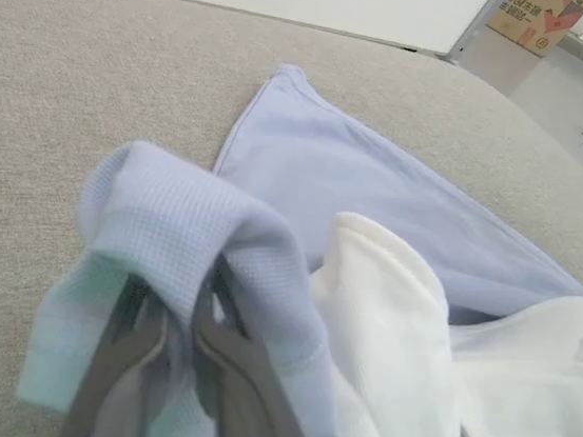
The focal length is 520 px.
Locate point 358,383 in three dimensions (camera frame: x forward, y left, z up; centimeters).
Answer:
(18.1, -2.2, -5.6)

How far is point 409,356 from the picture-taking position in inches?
7.50

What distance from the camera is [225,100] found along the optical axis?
32.6 cm

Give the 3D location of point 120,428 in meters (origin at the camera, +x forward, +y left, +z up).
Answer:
(0.062, 0.021, -0.027)

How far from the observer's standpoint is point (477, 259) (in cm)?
33.1

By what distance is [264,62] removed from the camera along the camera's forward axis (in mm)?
399

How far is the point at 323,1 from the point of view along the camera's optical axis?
4.294ft

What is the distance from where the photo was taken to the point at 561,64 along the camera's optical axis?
122.80 inches

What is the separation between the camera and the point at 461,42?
1740 mm

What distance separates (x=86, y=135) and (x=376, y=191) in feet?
0.585

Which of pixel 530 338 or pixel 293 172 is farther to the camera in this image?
pixel 293 172

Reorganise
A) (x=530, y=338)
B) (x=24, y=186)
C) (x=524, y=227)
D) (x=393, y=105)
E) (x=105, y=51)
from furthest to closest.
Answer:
(x=393, y=105) > (x=524, y=227) > (x=105, y=51) > (x=530, y=338) > (x=24, y=186)

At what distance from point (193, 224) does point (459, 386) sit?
0.539 ft

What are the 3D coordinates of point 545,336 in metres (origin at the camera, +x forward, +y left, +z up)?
(0.255, -0.110, -0.052)

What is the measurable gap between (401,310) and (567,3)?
3.104 meters

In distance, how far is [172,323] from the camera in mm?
83

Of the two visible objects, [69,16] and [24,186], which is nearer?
[24,186]

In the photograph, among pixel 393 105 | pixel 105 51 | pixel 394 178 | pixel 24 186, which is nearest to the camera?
pixel 24 186

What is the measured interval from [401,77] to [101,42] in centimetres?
32.4

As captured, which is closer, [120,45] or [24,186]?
[24,186]

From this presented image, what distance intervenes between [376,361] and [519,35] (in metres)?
3.134

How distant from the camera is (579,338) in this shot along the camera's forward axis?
0.256 m

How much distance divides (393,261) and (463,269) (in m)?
0.132
